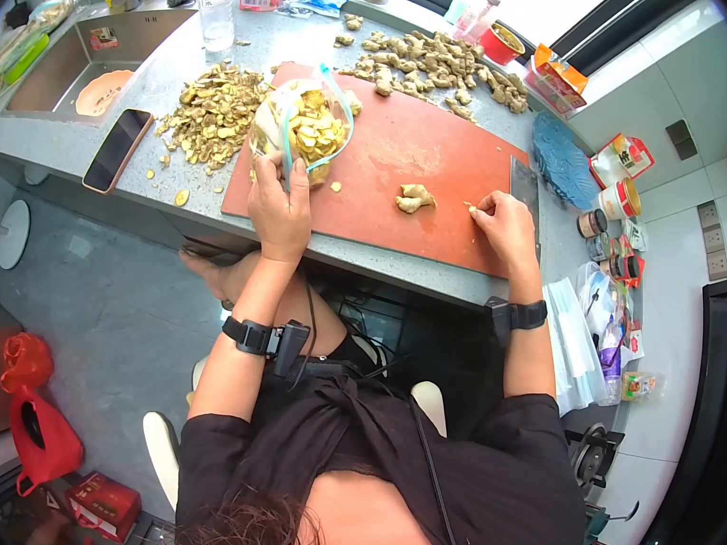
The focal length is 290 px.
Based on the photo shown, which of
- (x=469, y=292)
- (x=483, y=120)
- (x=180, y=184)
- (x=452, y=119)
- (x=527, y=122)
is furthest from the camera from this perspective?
(x=527, y=122)

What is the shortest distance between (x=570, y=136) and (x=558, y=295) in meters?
0.486

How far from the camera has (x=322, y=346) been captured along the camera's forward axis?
1.680 feet

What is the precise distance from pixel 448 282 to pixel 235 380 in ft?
1.060

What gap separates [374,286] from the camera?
108.0 centimetres

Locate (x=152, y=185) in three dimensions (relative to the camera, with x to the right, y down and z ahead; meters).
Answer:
(-0.297, -0.123, 0.317)

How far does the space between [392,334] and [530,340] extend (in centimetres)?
85.6

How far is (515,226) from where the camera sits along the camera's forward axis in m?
0.354

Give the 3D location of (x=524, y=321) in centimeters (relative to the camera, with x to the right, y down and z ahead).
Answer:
(22.0, 6.7, 35.2)

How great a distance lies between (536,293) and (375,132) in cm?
33.6

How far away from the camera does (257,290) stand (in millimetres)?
314

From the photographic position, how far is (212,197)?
0.345m

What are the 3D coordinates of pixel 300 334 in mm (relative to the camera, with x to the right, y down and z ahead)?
(-75, 74, 334)

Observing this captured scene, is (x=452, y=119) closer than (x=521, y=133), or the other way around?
(x=452, y=119)

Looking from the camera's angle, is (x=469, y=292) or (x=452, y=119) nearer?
(x=469, y=292)

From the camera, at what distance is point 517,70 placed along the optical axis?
56.2cm

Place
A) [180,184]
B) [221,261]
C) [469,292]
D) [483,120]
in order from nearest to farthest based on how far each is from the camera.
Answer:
[180,184]
[469,292]
[483,120]
[221,261]

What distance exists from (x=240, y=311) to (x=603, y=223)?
0.754 meters

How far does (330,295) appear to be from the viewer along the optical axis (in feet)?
3.685

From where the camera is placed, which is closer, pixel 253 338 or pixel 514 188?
pixel 253 338

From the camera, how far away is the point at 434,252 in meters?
0.415

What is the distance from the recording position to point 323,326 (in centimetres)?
53.4

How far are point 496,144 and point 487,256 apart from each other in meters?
0.250
